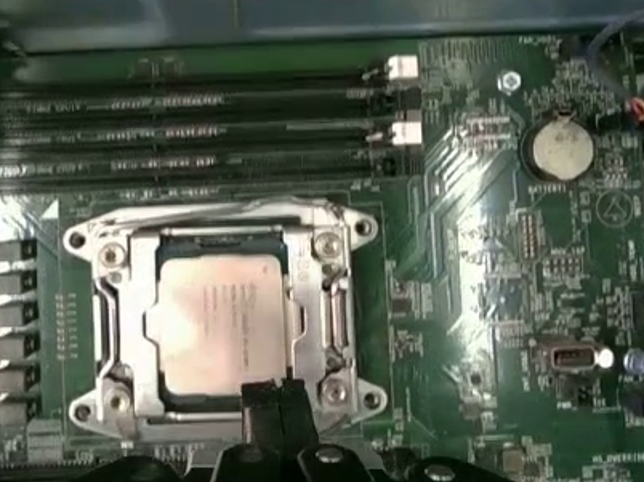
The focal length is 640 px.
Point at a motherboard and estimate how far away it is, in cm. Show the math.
Location: (29, 266)
Opposite edges: (195, 51), (196, 453)
Size in the image = √((196 - 195)² + (453 - 51)²) = 402 px
Physical size ≈ 13.1 cm
Distance = focal length · physical size / size in the image = 640 · 13.1 / 402 = 20.9 cm
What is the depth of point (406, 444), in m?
0.205
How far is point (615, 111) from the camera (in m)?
0.212
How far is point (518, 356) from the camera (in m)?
0.207
